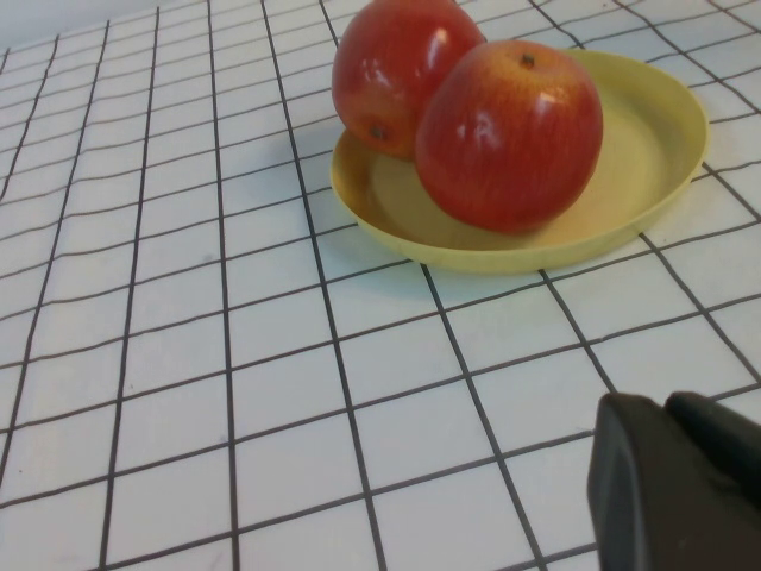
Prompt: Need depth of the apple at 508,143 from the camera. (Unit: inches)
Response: about 11.4 inches

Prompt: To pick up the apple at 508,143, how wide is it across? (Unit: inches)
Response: about 2.9 inches

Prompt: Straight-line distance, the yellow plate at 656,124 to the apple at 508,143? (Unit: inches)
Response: about 4.8 inches

